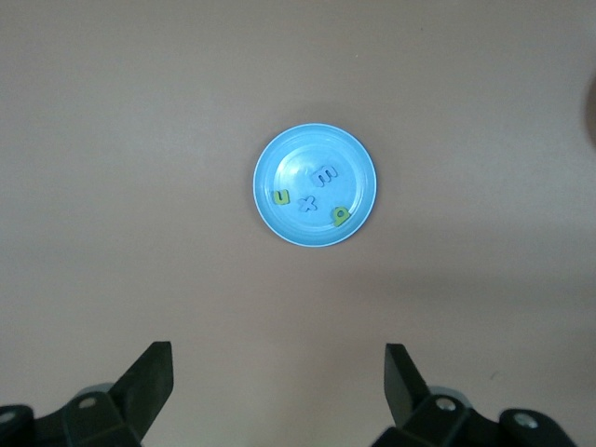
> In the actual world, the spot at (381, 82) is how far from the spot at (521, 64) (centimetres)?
about 22.2 centimetres
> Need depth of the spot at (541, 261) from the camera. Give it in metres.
about 0.610 metres
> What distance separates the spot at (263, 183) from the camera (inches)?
about 23.6 inches
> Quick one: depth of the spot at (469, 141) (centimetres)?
about 58.9 centimetres
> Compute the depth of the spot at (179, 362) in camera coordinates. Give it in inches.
about 26.0 inches
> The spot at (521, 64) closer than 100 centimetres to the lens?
yep
